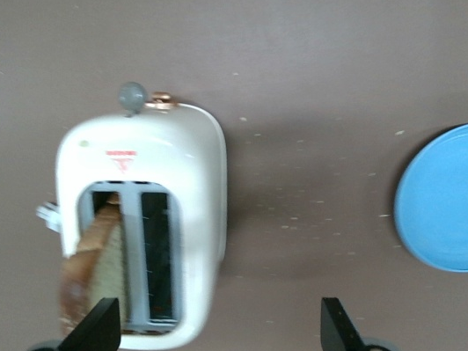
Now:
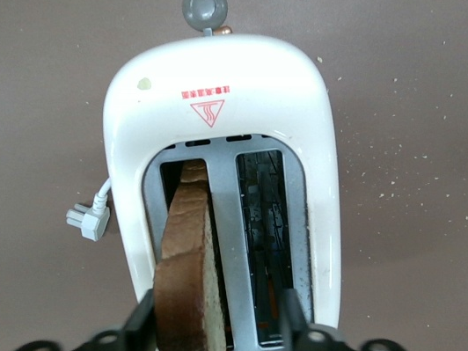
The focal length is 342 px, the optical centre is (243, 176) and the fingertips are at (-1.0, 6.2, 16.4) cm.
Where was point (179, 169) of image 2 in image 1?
[107, 195]
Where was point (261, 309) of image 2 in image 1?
[159, 297]
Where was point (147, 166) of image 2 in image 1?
[83, 192]
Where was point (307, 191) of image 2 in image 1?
[183, 221]
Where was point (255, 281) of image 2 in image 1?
[154, 277]
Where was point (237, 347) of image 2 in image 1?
[132, 320]
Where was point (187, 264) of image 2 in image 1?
[86, 257]
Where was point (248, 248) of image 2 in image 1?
[146, 254]
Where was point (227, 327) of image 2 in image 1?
[127, 306]
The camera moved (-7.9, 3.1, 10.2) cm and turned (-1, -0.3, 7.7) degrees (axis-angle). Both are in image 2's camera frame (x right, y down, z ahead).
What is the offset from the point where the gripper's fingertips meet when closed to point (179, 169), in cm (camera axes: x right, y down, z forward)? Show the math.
In image 1: (107, 195)
Lens distortion: small
Corrected for the turn = (107, 195) rotated by (1, 0.3, -7.7) degrees = (113, 207)
Shift in x = 113 − 179 = -66 px
Pixels from centre = 113 − 243 = -130 px
Depth = (focal length × move right − pixels from centre × move ahead) / shift = (342 × (-7.9) − (-130) × 10.2) / (-66) = (-2701.8 − (-1326)) / (-66) = -1375.8 / (-66) = 20.8 cm
Right of the camera = (x − centre x) × depth / focal length = (179 − 243) × 20.8 / 342 = -3.9 cm
Down from the camera = (y − centre y) × depth / focal length = (169 − 176) × 20.8 / 342 = -0.4 cm
From the fingertips = (right, down, depth) − fingertips = (-3.9, -0.4, 20.8) − (-1.0, 6.2, 16.4) = (-2.9, -6.6, 4.4) cm
Would the fingertips close on that exact spot? no
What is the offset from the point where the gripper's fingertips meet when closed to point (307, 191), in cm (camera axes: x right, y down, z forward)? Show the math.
In image 1: (183, 221)
Lens distortion: small
Corrected for the turn = (183, 221) rotated by (1, 0.3, -7.7) degrees = (191, 222)
Shift in x = 191 − 307 = -116 px
Pixels from centre = 191 − 243 = -52 px
Depth = (focal length × move right − pixels from centre × move ahead) / shift = (342 × (-7.9) − (-52) × 10.2) / (-116) = (-2701.8 − (-530.4)) / (-116) = -2171.4 / (-116) = 18.7 cm
Right of the camera = (x − centre x) × depth / focal length = (307 − 243) × 18.7 / 342 = 3.5 cm
Down from the camera = (y − centre y) × depth / focal length = (191 − 176) × 18.7 / 342 = 0.8 cm
From the fingertips = (right, down, depth) − fingertips = (3.5, 0.8, 18.7) − (-1.0, 6.2, 16.4) = (4.5, -5.4, 2.3) cm
Would the fingertips close on that exact spot? no
